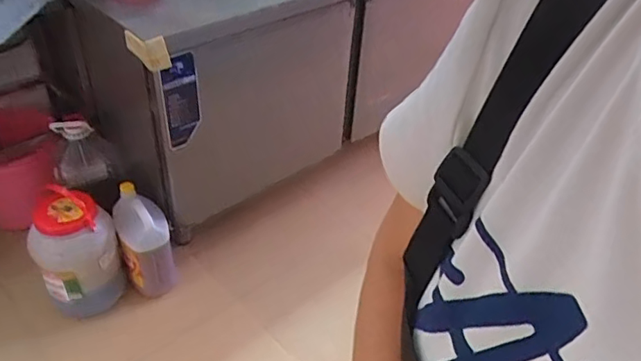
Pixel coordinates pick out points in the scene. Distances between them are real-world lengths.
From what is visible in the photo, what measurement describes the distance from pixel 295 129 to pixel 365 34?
14.78 inches

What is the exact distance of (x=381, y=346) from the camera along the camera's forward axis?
1.297 ft

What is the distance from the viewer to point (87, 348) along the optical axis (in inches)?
58.07

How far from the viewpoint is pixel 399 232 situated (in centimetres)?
40.5

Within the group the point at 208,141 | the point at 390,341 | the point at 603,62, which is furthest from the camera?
the point at 208,141

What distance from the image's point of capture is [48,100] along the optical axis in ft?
6.09

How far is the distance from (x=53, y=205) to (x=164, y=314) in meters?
0.47

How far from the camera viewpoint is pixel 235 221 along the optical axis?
177.3cm

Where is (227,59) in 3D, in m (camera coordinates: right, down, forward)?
(-0.227, -0.297, 1.345)

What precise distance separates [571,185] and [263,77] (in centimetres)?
135.6

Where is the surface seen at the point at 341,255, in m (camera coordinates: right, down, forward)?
(0.078, 0.276, 2.010)

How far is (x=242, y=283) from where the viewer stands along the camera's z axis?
1831mm

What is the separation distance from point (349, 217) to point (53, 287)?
1.01m

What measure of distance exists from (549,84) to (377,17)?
1.59 metres

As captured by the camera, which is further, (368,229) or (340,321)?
(368,229)

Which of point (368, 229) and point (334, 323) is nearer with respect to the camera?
point (334, 323)

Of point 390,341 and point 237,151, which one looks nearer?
point 390,341

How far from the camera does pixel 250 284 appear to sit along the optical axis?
6.048 feet

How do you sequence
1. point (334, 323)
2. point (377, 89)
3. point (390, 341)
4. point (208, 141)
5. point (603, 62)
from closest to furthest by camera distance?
point (603, 62)
point (390, 341)
point (208, 141)
point (334, 323)
point (377, 89)

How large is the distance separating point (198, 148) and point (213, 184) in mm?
165

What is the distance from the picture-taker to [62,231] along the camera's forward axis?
1.36 m

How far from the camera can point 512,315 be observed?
211mm

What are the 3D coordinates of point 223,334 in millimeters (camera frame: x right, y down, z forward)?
(-288, 457, 1621)
